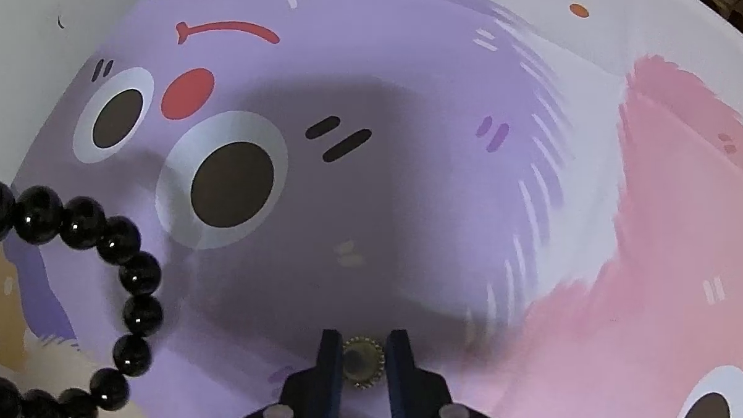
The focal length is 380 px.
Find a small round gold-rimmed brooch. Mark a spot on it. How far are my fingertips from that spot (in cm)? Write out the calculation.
Where the fingertips would meet: at (365, 347), depth ~ 12.9 cm
Small round gold-rimmed brooch: at (362, 360), depth ~ 13.0 cm
Ahead = object depth - fingertip depth = 13.0 - 12.9 = 0.1 cm
Right of the fingertips ~ -0.1 cm
Down from the fingertips ~ 0.5 cm
Total distance = sqrt(ahead**2 + right**2 + down**2) = sqrt(0.1**2 + (-0.1)**2 + 0.5**2) = 0.5 cm
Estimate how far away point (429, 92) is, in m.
0.157
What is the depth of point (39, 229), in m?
0.066
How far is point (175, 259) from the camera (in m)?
0.151
